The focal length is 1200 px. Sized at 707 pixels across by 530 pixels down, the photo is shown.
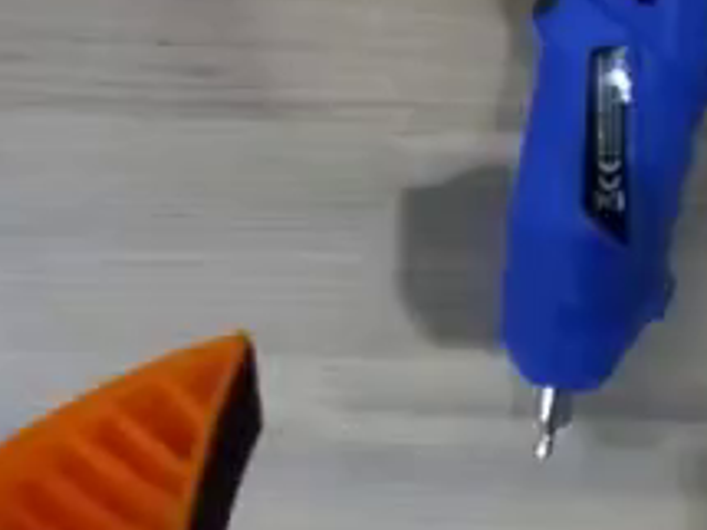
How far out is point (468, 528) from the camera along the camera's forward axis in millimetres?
384

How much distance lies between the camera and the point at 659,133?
1.013ft

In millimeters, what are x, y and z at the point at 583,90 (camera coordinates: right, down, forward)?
(60, -45, 309)

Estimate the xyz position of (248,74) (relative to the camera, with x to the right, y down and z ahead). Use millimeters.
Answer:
(-30, -56, 367)

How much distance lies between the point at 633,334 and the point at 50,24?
194mm

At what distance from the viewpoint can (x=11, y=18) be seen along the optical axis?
0.38 meters

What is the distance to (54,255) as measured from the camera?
0.39 meters

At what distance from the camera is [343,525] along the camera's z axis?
1.286 feet

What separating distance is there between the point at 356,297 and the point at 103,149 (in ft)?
0.29

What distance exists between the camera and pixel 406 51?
0.36m

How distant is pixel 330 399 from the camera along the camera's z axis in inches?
15.10

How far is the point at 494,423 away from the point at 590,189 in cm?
9.6

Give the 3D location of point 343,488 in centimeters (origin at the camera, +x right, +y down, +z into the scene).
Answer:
(-0.3, 7.2, 38.9)

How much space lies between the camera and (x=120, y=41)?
0.37 meters

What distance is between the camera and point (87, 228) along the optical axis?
38.6 centimetres

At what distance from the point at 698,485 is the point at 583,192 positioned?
4.54 inches

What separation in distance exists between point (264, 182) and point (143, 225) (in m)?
0.04
